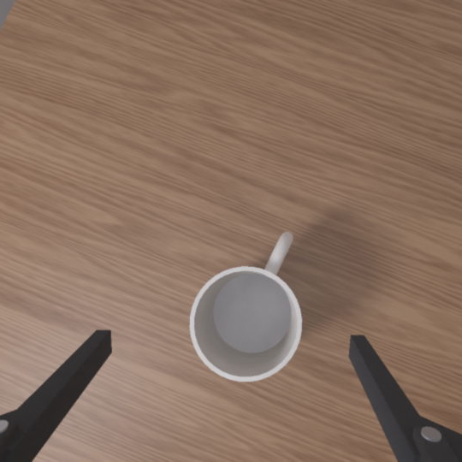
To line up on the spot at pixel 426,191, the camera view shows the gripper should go up.
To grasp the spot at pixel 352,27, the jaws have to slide right.
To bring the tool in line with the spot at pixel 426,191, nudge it right.
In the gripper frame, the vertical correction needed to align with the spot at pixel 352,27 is 20 cm up.
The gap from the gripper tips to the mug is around 20 cm.
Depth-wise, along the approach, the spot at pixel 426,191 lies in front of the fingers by 22 cm.
